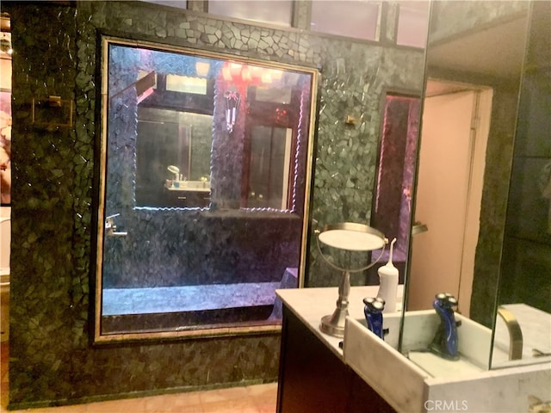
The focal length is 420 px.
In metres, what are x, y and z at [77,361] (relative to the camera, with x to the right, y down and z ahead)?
(-1.15, 0.90, 2.47)

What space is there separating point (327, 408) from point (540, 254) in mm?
930

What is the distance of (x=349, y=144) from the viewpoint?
2863 millimetres

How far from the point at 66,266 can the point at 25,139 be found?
724 millimetres

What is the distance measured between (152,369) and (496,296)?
217 centimetres

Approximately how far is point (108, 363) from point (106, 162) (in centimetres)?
119

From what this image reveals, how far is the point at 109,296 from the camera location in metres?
3.27

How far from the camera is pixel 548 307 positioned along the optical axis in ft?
4.64

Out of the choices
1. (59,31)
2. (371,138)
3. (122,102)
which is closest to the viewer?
(59,31)

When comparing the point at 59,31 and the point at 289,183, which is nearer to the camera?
the point at 59,31

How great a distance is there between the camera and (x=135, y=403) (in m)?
2.53

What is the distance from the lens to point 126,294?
365 cm

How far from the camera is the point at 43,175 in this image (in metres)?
2.32

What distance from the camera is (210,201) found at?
13.1 ft

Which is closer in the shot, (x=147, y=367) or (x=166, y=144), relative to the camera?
(x=147, y=367)

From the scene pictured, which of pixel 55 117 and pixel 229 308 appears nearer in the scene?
pixel 55 117

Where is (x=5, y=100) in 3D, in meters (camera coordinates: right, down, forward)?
(-2.12, -0.84, 3.34)

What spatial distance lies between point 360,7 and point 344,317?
2215 millimetres

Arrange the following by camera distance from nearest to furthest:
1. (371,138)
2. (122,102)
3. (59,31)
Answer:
(59,31) → (371,138) → (122,102)

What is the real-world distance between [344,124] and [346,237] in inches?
55.7

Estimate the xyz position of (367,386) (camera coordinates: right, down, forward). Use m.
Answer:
(0.27, 0.52, 1.23)

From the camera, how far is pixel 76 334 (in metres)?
2.45

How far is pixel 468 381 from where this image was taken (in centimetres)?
95
